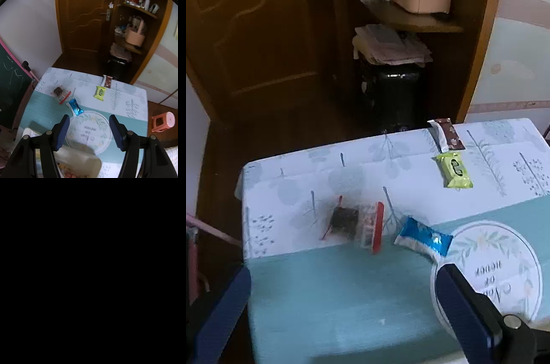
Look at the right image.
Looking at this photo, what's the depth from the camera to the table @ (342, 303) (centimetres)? 34
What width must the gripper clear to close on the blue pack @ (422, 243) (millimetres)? 42
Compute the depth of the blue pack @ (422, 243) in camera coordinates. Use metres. 0.35
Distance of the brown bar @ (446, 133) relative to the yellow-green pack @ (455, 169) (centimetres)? 9
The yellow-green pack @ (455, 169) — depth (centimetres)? 41
